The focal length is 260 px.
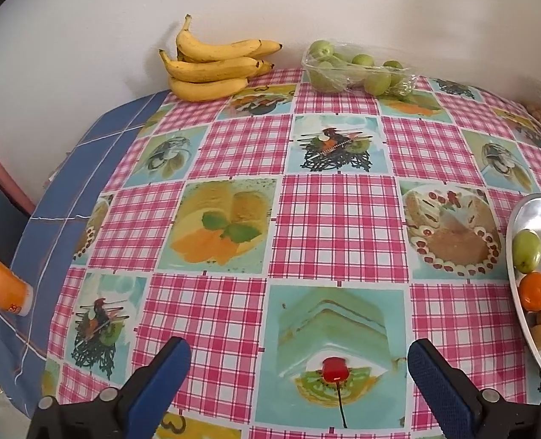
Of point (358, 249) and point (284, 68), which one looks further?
point (284, 68)

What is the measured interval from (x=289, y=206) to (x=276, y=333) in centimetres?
12.6

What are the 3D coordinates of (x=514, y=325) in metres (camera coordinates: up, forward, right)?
(-0.086, 0.144, 0.221)

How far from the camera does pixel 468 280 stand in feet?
0.594

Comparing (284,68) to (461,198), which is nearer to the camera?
(461,198)

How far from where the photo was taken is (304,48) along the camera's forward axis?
443mm

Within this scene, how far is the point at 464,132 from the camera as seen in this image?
0.293 meters

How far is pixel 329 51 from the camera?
0.383 meters

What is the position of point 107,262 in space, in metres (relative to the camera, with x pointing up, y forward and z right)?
(-0.044, 0.273, -0.201)

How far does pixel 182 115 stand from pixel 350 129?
0.976 ft

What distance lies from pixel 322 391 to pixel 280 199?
0.187 metres

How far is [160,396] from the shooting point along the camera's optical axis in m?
0.070

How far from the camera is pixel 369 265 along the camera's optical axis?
0.691 ft

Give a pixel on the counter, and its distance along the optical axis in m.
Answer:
[335, 226], 0.241 m

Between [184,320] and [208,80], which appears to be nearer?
[184,320]

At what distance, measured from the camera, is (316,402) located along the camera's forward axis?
0.503 ft

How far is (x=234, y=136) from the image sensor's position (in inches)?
13.98

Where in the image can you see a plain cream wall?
(335, 1)

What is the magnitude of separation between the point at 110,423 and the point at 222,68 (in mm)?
482
